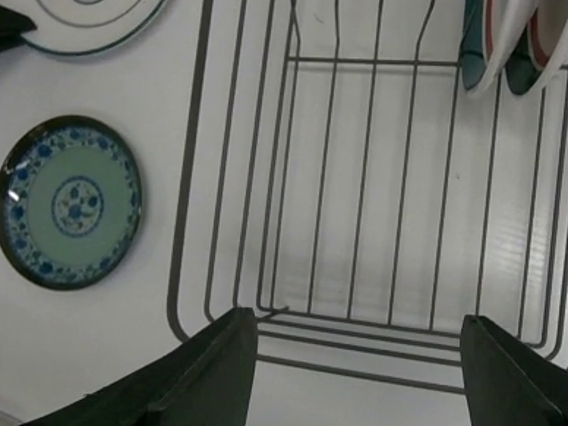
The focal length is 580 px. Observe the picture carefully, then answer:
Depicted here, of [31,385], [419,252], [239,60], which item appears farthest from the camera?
[31,385]

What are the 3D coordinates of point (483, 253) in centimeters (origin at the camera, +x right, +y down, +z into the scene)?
(14.3, 2.9, 39.6)

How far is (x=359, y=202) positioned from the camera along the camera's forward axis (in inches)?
17.27

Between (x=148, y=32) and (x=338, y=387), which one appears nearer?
(x=338, y=387)

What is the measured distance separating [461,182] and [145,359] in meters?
0.297

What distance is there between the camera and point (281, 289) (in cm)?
45.7

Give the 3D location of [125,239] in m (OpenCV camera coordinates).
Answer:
(-0.131, 0.023, 0.503)

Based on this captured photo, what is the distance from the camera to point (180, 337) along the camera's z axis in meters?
0.485

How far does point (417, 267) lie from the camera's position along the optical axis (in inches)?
16.38

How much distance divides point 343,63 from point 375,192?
0.349 feet

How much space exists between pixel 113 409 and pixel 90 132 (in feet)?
1.554

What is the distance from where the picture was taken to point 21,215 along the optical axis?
0.551m

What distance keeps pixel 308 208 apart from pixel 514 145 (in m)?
0.163

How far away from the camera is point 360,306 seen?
0.430m

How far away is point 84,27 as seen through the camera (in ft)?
1.805

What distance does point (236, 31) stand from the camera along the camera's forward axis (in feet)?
1.628

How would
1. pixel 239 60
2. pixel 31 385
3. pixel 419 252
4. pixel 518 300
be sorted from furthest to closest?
pixel 31 385 → pixel 239 60 → pixel 419 252 → pixel 518 300

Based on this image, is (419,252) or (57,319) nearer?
(419,252)

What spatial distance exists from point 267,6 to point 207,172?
14.5cm

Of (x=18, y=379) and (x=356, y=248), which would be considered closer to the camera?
(x=356, y=248)

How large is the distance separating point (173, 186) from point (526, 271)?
11.53 inches

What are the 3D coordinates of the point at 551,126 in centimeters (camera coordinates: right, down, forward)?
(19.0, -6.2, 39.1)

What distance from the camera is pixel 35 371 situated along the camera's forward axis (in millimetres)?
534
